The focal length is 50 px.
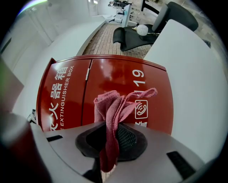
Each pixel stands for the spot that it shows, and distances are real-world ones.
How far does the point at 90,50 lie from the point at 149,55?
0.87 meters

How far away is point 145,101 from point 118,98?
0.08 m

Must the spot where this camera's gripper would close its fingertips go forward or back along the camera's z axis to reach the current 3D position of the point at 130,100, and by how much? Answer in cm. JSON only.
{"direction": "forward", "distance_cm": 2.3}

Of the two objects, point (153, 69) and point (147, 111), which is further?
point (153, 69)

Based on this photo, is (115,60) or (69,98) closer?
(69,98)

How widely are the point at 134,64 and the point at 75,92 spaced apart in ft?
0.61

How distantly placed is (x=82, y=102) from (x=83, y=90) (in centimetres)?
3.1

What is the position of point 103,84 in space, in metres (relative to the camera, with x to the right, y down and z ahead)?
(-0.024, -0.026, 0.131)

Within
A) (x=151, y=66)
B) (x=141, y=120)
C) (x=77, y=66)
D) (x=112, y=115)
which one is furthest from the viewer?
(x=151, y=66)

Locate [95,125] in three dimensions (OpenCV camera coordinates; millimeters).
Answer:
(-28, 51, 78)

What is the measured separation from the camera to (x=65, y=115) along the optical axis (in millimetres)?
108

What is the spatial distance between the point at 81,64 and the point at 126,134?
205 mm

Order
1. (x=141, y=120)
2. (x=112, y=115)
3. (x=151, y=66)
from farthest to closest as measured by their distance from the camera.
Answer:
(x=151, y=66)
(x=141, y=120)
(x=112, y=115)

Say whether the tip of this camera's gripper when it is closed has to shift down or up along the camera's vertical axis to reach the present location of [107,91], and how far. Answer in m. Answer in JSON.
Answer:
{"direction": "up", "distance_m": 0.062}

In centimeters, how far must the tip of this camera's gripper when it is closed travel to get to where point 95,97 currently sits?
5.9

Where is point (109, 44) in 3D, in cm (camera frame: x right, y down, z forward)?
(-6.2, -89.6, 76.0)

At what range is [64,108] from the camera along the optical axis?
111 millimetres

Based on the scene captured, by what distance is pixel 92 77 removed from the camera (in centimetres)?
13.3

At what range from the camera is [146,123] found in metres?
0.12

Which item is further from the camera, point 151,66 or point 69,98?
point 151,66

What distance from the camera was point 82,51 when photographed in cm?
60.9

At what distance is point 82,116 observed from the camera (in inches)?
4.46

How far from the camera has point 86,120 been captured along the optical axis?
0.11 m

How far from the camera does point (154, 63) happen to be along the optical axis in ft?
0.52

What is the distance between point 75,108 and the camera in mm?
115

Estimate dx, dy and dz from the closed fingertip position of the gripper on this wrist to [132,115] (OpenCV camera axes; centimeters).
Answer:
(5.4, -0.5, 1.2)

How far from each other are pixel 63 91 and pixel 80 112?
80 millimetres
